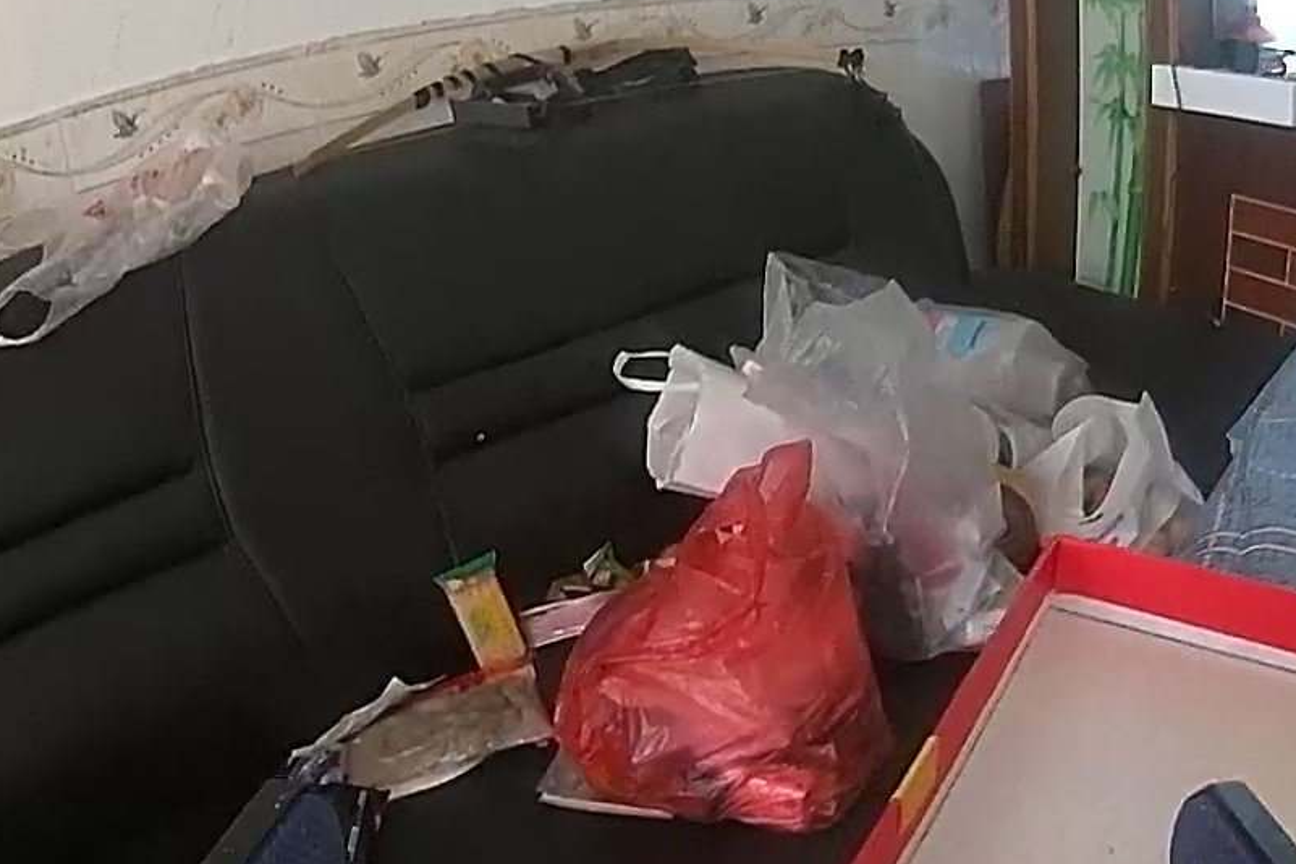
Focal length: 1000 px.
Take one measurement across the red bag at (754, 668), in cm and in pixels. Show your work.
True size ~ 21.2 cm
Edge pixels: (652, 568), (867, 777)
Apparent size = sqrt((867 - 652)**2 + (777 - 568)**2) = 300 px
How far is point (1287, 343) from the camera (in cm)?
121.0
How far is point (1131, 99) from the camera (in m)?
1.42
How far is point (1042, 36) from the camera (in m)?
1.41
